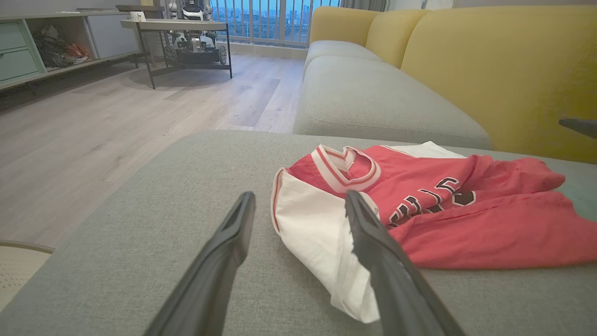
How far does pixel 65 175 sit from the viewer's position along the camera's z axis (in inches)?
35.02

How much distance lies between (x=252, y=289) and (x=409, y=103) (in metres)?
0.752

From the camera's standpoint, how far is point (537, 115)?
52.4 cm

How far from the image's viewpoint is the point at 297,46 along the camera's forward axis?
10.458 ft

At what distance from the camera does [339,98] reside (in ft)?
2.414

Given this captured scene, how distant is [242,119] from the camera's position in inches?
53.54

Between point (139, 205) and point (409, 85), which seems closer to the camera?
point (139, 205)

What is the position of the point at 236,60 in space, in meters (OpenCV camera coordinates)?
(-0.719, -1.177, 2.671)

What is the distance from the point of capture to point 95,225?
0.827 ft

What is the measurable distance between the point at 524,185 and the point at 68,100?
223.6cm

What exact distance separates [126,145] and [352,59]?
4.185ft

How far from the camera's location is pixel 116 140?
3.628 feet

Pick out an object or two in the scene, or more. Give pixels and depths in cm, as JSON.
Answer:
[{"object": "white sleeve", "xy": [317, 229], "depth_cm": 19.7}, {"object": "grey cushion", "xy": [154, 224], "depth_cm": 24.6}, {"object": "shirt", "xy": [466, 224], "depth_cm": 24.0}]

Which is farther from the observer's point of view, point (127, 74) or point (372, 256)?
point (127, 74)

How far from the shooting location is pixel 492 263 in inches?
8.21

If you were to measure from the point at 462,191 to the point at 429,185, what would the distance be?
5.2 cm

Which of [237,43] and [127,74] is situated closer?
[127,74]

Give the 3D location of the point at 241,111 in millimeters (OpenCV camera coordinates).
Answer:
(-358, -318, 1458)
